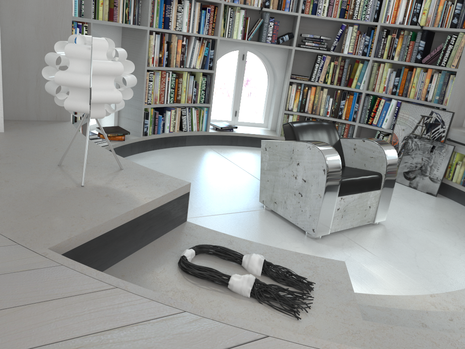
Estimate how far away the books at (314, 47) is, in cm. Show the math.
Edges: (297, 45), (327, 49)
Physical size ≈ 37.1 cm
Size in the image = √((327 − 297)² + (49 − 45)²) = 30 px
Focal length ≈ 400 px
Distance from the camera = focal length × physical size / size in the image = 400 × 37.1 / 30 = 494.7 cm
